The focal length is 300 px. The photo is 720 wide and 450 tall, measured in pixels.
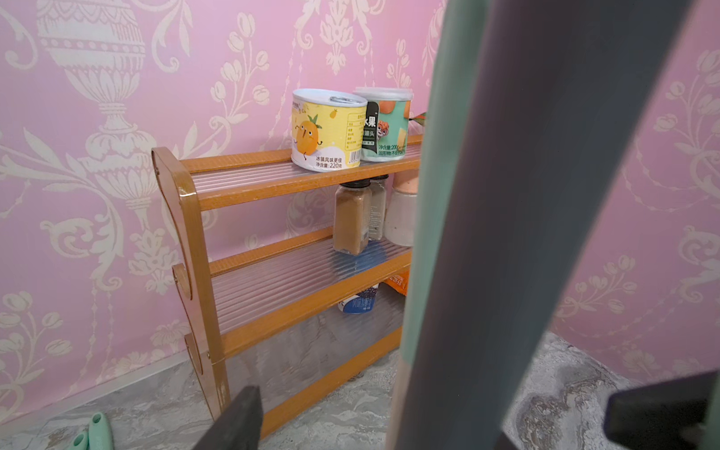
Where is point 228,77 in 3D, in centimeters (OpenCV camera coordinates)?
(-16.4, -17.1, 37.1)

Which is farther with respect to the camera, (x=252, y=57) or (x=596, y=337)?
(x=596, y=337)

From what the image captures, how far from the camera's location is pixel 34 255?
319 mm

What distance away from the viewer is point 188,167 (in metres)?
0.270

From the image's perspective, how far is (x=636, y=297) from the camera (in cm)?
50.2

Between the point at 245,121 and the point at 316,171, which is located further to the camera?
the point at 245,121

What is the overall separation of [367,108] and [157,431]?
42.8 centimetres

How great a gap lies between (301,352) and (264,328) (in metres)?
0.194

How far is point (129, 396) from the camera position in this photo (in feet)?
1.261

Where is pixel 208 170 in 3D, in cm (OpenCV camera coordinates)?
(-14.2, -4.7, 27.9)

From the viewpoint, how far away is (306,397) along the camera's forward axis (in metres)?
0.379

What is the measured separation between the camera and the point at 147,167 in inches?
13.96

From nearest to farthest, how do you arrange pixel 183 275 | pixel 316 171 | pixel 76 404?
pixel 316 171
pixel 183 275
pixel 76 404

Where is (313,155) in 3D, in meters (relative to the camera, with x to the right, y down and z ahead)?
(-0.046, -0.063, 0.292)

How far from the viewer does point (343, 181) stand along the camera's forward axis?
28.0 cm

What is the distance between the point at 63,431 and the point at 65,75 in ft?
1.217

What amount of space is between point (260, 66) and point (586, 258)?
2.008 ft

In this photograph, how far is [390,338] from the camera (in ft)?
1.555

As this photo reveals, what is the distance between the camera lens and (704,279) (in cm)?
43.9

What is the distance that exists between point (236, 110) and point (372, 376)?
1.297 ft

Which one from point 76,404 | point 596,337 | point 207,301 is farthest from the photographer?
point 596,337

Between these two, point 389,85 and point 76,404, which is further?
point 389,85
